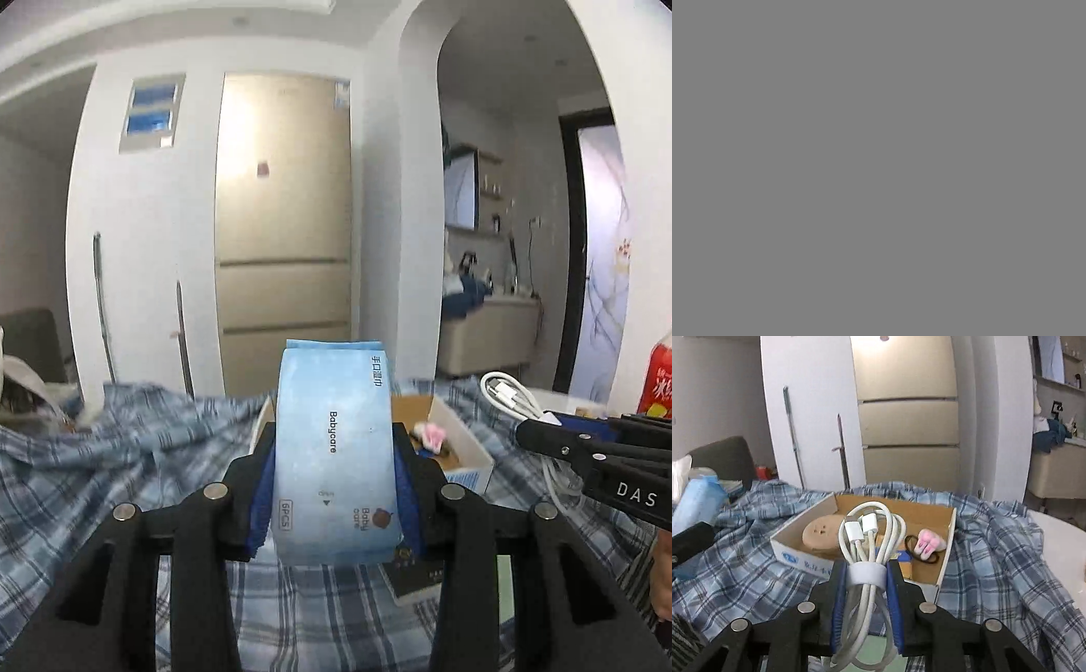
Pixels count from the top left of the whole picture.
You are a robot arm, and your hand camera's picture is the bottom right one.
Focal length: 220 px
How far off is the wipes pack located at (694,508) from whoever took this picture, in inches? About 4.6 in from the camera.
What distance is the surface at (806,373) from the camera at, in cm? It's roughly 145.3 cm from the lens.
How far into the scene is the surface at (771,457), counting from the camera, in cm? It's about 332.9 cm away.
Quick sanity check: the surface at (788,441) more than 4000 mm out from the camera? no
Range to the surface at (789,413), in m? Estimated at 1.608 m.
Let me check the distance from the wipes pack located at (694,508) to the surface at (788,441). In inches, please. Close to 71.6 in.
